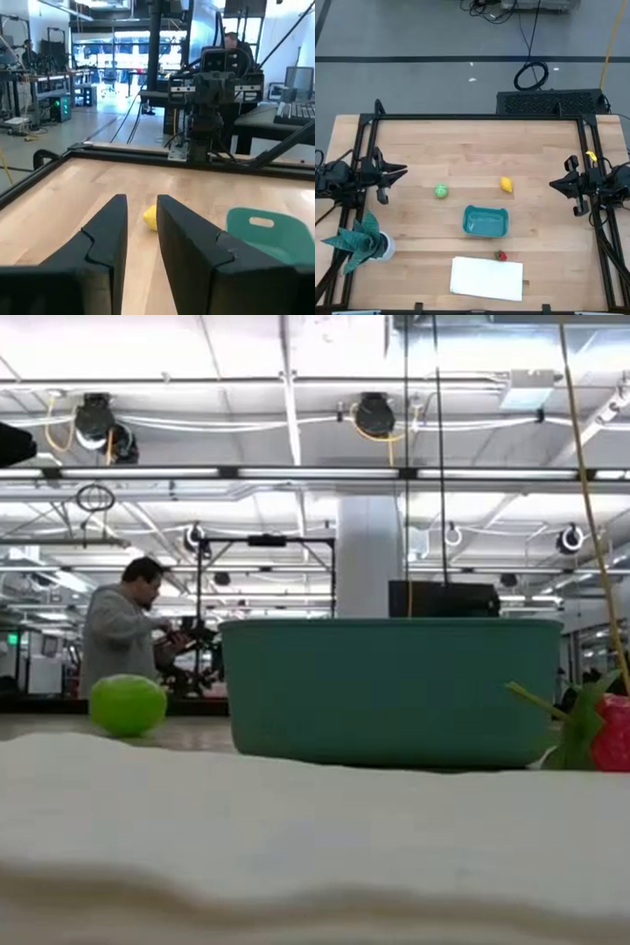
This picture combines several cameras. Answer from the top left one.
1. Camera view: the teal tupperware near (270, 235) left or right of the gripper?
right
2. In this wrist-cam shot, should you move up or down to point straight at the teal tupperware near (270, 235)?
down
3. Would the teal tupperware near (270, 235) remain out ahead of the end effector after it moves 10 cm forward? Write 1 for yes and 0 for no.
1
